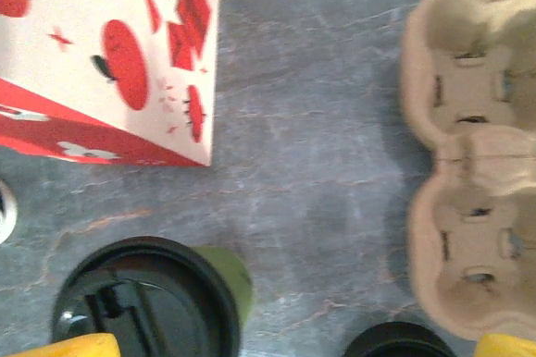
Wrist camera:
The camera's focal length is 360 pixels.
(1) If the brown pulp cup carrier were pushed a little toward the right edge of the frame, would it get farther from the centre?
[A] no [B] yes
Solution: [B] yes
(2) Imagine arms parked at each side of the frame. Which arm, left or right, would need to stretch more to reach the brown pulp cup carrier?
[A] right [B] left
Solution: [B] left
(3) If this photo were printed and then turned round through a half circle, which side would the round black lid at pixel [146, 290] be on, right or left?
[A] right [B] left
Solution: [A] right
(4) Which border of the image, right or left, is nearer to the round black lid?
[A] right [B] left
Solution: [B] left
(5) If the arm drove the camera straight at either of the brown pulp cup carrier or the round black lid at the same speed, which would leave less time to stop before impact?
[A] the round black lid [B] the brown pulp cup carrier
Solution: [A] the round black lid
